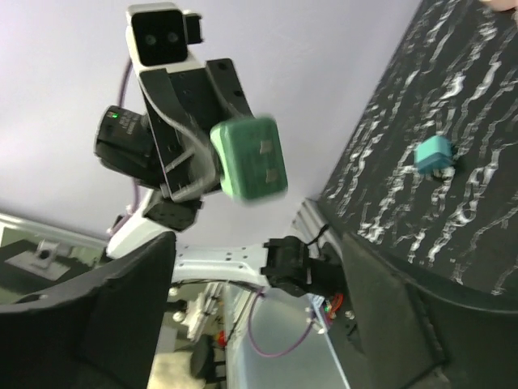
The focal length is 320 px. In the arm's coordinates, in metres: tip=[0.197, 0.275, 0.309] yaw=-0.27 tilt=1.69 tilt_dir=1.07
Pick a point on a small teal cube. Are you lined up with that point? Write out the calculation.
Small teal cube: pixel (432, 154)
Going straight down, the gripper lands: right of the picture
Error right in the picture ≈ 0.016 m (measured in the arm's xy plane; from this camera angle, the point appears left of the landing spot)
Error up in the picture ≈ 0.281 m
Picture right, in the arm's axes = (cos(yaw), sin(yaw)) = (cos(-0.27), sin(-0.27)) = (0.964, -0.267)
Picture up, in the arm's axes = (-sin(yaw), cos(yaw)) = (0.267, 0.964)
Move = error right × picture right + error up × picture up = 0.016 × (0.964, -0.267) + 0.281 × (0.267, 0.964) = (0.090, 0.267) m
Target = tip + move = (0.197, 0.275) + (0.090, 0.267) = (0.287, 0.542) m
Length of the move = √(0.090² + 0.267²) = 0.282 m
Lined up (within 0.02 m)? 0.282 ≥ 0.02, so no
